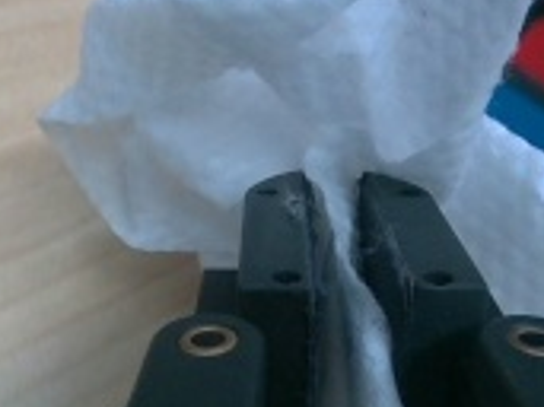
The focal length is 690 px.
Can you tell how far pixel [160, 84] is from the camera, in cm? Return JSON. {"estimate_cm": 9.9}
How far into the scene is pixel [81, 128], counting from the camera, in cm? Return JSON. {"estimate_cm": 10.9}
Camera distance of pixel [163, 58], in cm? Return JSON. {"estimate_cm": 9.7}
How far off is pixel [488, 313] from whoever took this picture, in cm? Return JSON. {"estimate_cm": 7.1}
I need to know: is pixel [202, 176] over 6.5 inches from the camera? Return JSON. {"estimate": false}
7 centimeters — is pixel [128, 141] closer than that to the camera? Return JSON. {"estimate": false}
